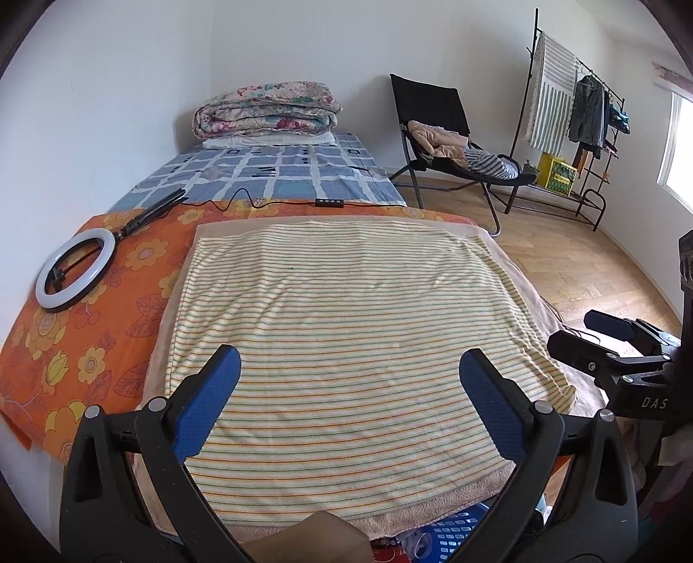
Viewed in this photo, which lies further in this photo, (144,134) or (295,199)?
(144,134)

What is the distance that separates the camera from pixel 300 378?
0.28 metres

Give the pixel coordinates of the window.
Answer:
[682, 147]

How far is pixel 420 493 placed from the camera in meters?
0.19

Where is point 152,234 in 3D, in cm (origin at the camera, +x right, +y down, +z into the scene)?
(-43.6, -8.6, 47.7)

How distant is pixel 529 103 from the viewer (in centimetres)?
131.0

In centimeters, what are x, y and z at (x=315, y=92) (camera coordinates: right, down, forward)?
(-14.7, -84.4, 103.7)

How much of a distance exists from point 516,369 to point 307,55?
6.304ft

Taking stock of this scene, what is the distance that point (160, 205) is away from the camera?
528 millimetres

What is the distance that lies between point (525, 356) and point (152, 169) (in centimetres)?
138.6

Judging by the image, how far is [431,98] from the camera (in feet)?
4.74

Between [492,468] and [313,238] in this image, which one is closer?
[492,468]

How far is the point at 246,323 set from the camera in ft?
1.04

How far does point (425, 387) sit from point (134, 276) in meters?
0.51

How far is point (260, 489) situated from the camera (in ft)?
0.58

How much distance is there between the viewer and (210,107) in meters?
0.97

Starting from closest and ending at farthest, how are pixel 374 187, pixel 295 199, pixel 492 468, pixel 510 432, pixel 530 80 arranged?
pixel 510 432, pixel 492 468, pixel 295 199, pixel 374 187, pixel 530 80

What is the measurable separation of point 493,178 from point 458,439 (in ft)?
3.71
